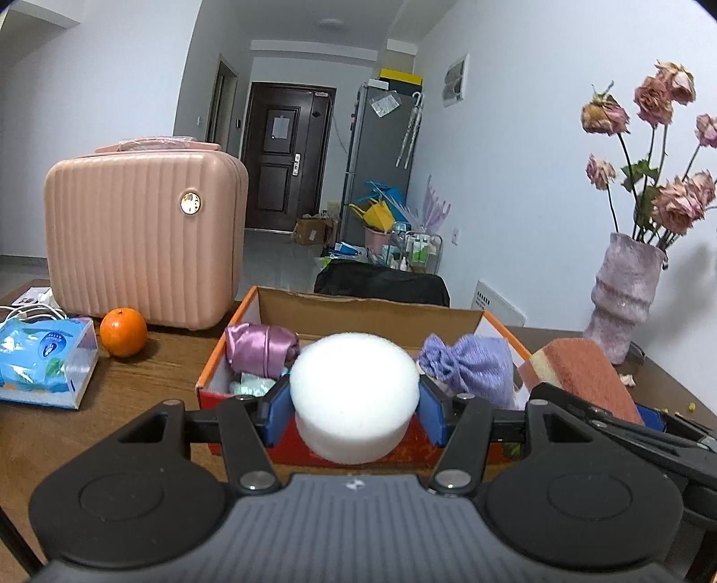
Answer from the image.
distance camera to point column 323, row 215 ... 14.6 feet.
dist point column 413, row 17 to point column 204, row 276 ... 10.6 feet.
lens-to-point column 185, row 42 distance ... 5.7 feet.
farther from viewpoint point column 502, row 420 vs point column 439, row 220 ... Point column 439, row 220.
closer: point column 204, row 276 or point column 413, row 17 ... Point column 204, row 276.
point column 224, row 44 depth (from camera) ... 8.0 feet.
